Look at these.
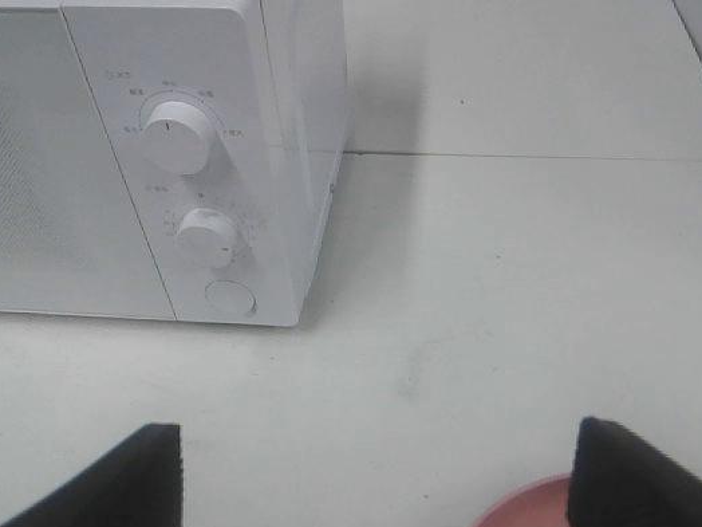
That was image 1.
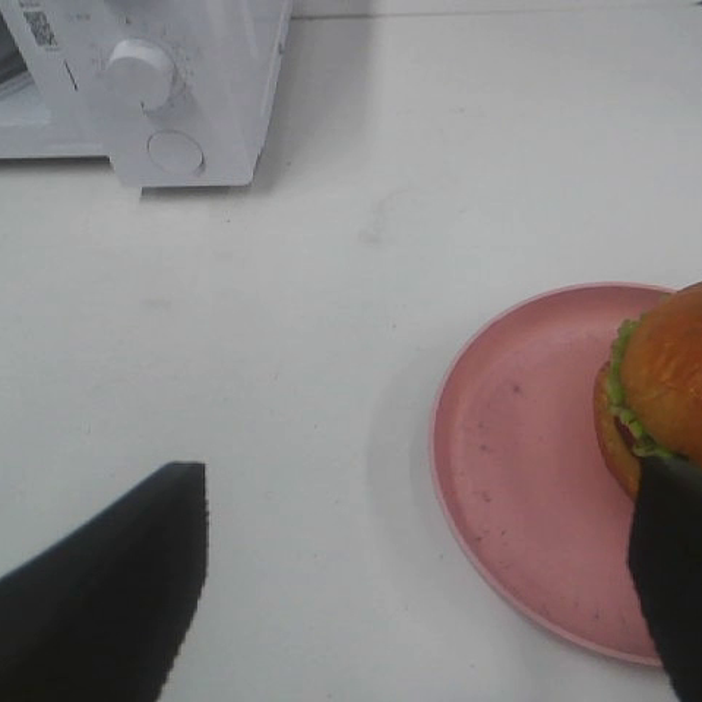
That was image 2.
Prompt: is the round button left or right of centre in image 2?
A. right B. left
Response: B

